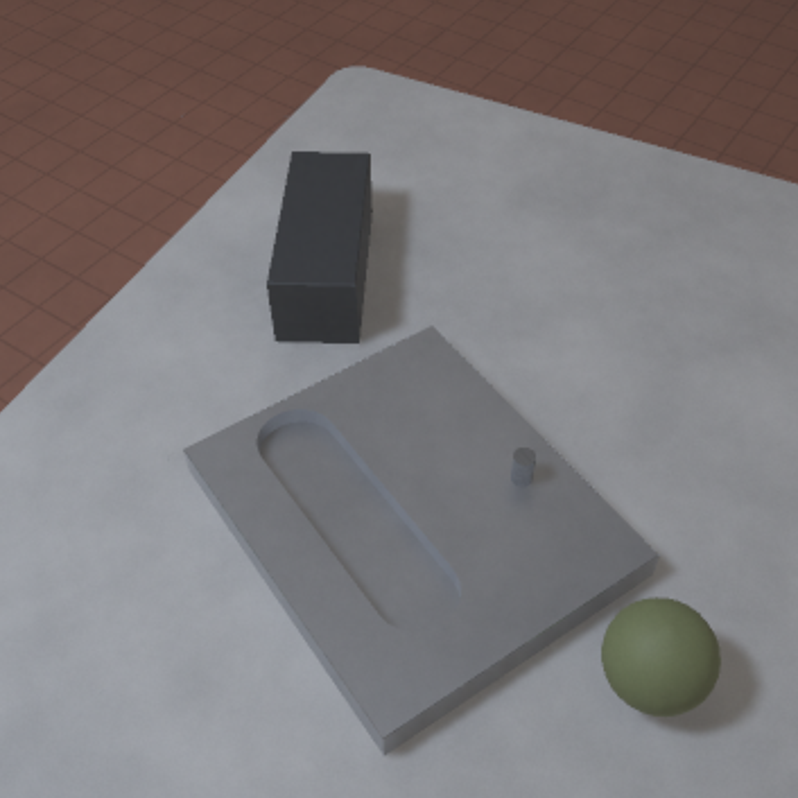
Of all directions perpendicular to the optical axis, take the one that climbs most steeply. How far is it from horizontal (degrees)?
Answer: 41°.
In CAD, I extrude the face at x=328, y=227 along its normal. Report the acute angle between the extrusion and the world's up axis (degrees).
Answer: 0°.
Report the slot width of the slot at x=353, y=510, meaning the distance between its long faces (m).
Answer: 0.033 m.
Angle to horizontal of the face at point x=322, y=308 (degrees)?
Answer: 90°.
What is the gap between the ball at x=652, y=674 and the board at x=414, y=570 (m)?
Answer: 0.012 m.
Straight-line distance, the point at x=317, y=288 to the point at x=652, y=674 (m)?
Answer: 0.216 m.
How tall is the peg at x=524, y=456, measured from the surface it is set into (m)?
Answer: 0.014 m.
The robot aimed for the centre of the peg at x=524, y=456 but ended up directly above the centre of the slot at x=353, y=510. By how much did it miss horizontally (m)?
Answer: 0.068 m.
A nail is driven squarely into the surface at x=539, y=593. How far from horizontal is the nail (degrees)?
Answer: 90°.
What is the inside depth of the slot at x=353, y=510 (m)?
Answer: 0.008 m.
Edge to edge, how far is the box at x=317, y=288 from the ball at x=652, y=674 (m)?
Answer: 0.180 m.
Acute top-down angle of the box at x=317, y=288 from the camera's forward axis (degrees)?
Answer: 3°.
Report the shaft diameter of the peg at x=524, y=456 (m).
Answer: 0.009 m.
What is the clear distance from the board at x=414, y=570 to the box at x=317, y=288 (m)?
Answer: 0.020 m.
